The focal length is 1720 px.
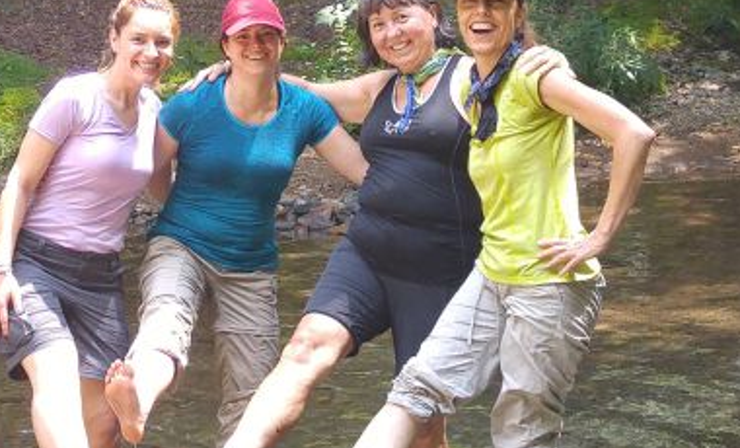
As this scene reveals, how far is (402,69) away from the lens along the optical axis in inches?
203

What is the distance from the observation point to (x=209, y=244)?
544cm

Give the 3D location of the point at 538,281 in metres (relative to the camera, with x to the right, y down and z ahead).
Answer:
(0.45, 0.15, 4.64)

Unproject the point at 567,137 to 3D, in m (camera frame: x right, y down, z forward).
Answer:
(0.54, -0.24, 4.75)

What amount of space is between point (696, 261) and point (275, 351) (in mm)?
4116

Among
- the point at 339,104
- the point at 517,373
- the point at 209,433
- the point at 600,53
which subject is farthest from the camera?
the point at 600,53

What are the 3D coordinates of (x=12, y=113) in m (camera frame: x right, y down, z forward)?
(-2.55, -0.79, 12.14)

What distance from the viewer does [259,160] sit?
536 centimetres

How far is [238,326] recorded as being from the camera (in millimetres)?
5475

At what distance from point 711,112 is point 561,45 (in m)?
1.18

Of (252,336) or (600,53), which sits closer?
(252,336)

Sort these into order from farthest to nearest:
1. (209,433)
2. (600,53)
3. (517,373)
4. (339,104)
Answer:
(600,53)
(209,433)
(339,104)
(517,373)

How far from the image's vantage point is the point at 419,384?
190 inches

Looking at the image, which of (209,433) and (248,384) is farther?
(209,433)

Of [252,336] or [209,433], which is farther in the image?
[209,433]

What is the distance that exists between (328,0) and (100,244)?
31.0 ft

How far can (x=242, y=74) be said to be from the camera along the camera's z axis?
17.4 ft

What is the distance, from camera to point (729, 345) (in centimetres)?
762

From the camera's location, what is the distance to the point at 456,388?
15.7 feet

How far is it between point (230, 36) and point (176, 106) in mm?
358

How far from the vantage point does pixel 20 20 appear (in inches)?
569

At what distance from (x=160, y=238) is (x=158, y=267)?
0.14m

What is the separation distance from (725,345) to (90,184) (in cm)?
342
